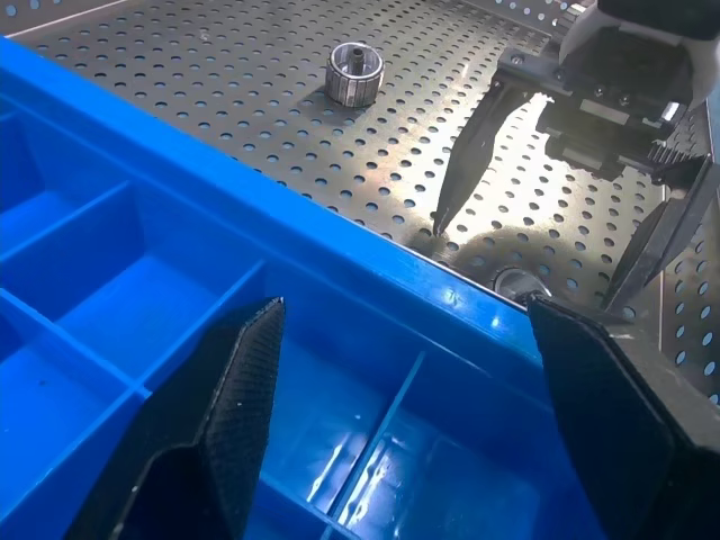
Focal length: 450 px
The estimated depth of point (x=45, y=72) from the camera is 145 mm.
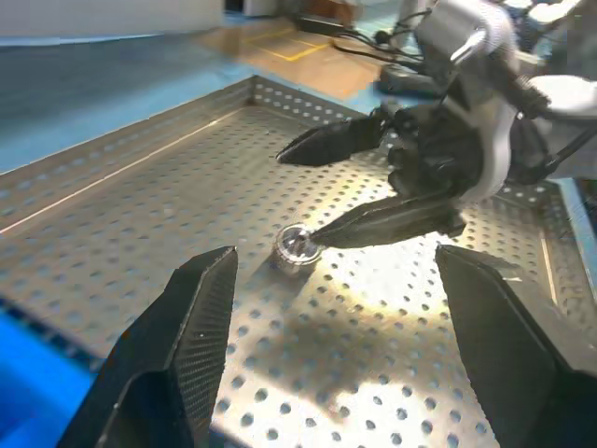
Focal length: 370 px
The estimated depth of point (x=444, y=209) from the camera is 208 mm.
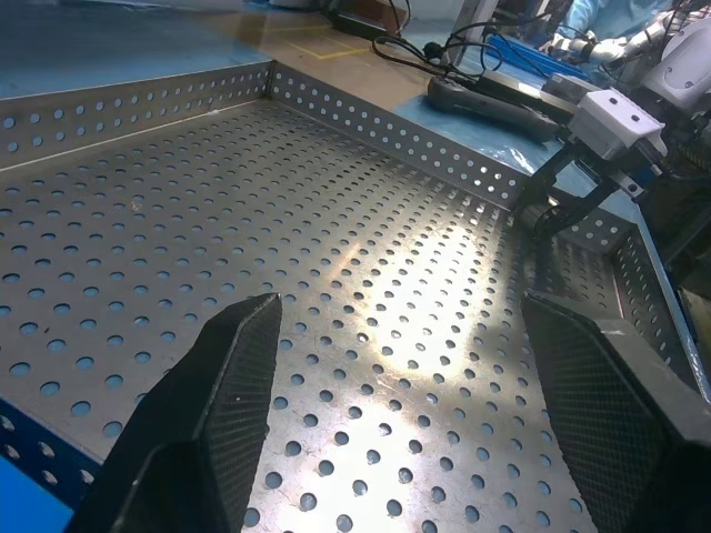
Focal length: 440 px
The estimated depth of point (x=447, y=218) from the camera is 371 mm.
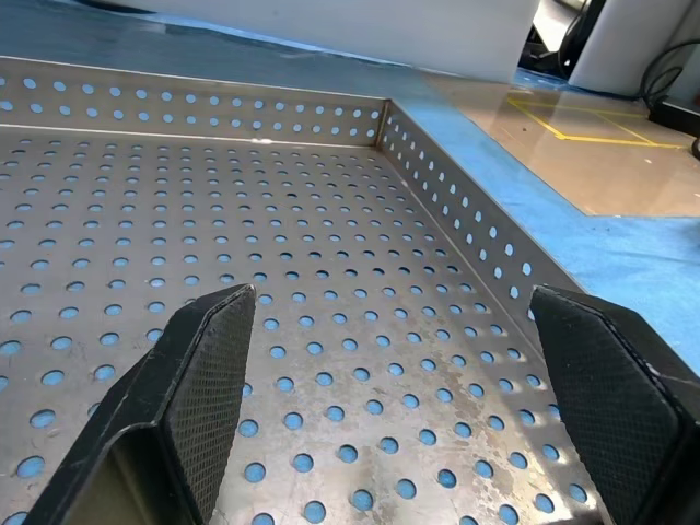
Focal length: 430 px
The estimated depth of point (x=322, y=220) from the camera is 241 mm.
